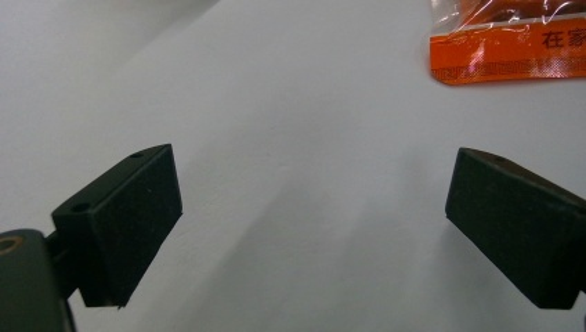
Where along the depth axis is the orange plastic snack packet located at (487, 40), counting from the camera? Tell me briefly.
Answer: It's about 5.4 inches away.
